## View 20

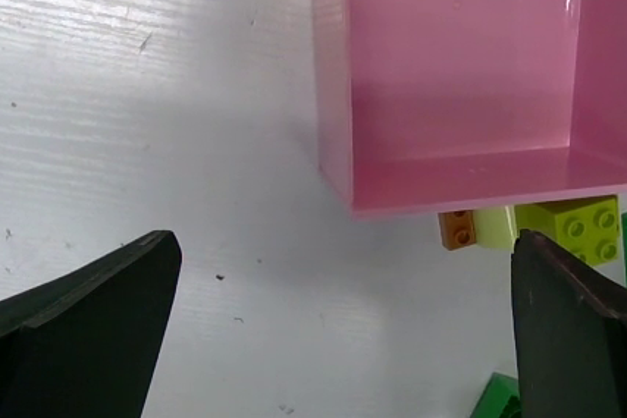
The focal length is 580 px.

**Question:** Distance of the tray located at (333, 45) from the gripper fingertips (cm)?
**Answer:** Approximately 11.1 cm

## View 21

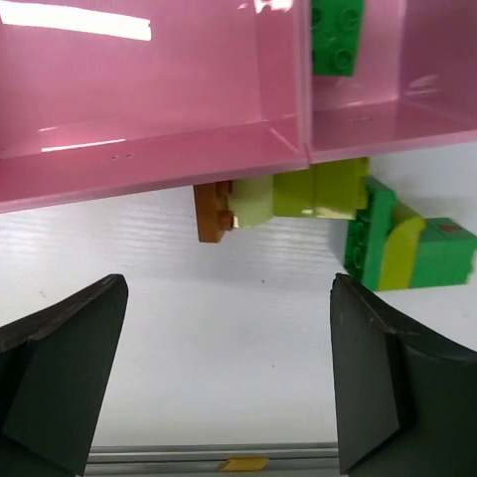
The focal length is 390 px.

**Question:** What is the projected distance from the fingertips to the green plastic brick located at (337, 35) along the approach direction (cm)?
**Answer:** Approximately 10.1 cm

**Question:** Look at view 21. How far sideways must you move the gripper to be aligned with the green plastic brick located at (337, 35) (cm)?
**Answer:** 5.4 cm to the right

